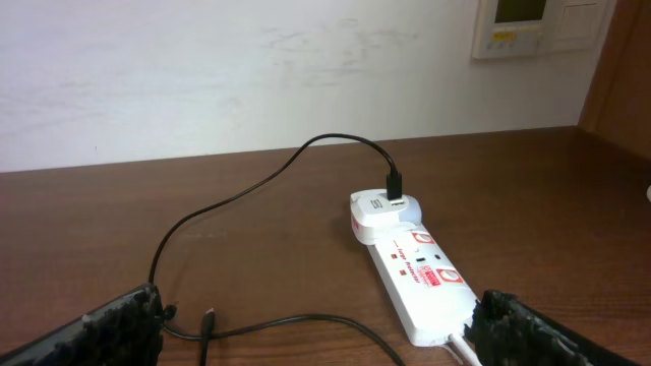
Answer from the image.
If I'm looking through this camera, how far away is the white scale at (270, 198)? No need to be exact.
White scale not visible.
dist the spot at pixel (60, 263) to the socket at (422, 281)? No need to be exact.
~40 cm.
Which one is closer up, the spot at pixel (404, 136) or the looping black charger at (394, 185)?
The looping black charger at (394, 185).
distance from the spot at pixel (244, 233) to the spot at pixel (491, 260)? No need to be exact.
~28 cm.
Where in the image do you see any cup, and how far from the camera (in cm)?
Not in frame.
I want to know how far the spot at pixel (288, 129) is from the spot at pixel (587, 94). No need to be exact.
~57 cm.
